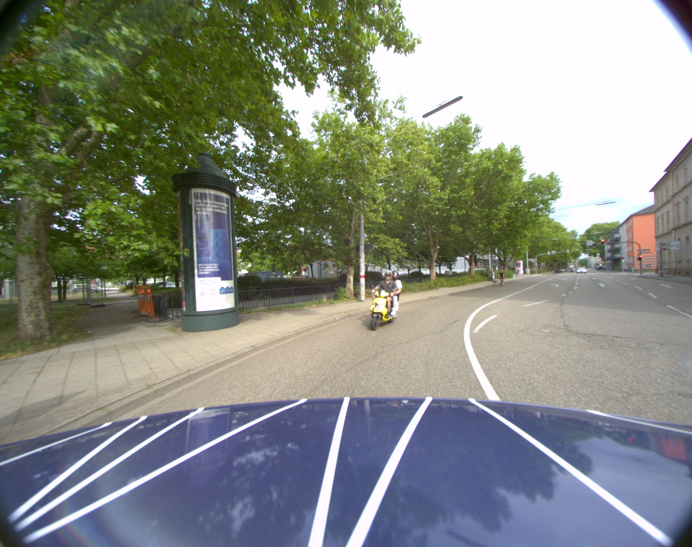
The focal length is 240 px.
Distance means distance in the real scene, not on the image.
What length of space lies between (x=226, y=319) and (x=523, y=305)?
12728 millimetres

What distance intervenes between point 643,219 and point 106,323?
8400 centimetres

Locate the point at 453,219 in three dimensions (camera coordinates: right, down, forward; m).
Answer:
(8.57, -4.51, 19.52)

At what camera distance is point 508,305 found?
11.6m

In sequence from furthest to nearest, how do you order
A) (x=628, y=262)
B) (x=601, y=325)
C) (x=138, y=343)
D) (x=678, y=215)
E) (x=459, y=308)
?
(x=628, y=262)
(x=678, y=215)
(x=459, y=308)
(x=601, y=325)
(x=138, y=343)

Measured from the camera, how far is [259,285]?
57.3 feet

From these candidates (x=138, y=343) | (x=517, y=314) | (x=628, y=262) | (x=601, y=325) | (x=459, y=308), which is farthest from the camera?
(x=628, y=262)

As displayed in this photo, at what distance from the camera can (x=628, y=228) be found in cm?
5541

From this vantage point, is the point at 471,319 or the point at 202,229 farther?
the point at 471,319

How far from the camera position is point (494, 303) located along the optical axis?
1275 cm

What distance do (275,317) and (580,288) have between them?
2254 centimetres

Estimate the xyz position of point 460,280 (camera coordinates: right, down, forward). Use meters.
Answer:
(12.17, 0.41, 26.17)

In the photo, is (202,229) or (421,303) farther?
(421,303)

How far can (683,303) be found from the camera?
1061cm

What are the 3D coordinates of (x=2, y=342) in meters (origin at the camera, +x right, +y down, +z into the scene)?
(-9.97, 1.90, 7.01)

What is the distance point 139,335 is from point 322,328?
5.50 metres

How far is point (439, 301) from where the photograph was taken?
1446 cm

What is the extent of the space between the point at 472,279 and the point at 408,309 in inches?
843

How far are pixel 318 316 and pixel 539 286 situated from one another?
2278 cm

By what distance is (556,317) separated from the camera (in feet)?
27.6

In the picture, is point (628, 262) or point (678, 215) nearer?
point (678, 215)

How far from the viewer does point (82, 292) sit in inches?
703

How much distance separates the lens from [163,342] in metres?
6.35
